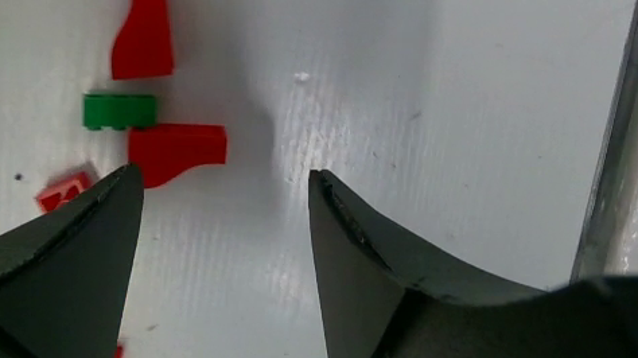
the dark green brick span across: 0.012 metres
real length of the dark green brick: 0.025 metres
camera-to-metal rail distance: 0.199 metres
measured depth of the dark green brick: 0.175 metres
